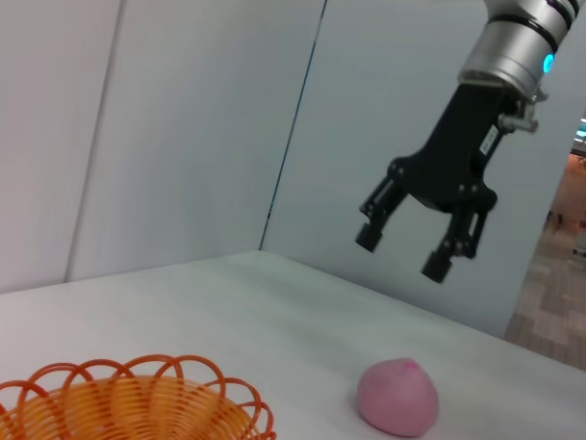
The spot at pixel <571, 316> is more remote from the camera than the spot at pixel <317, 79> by 320.3 centimetres.
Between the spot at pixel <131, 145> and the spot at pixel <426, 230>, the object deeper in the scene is the spot at pixel <426, 230>.
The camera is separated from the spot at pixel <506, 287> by 82.0 centimetres.
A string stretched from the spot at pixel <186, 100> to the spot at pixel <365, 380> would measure 36.9 centimetres.
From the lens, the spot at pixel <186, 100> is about 65.8 centimetres away.
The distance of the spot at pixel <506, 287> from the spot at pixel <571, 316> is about 368.4 centimetres.
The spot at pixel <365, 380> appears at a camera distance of 46.7 centimetres.
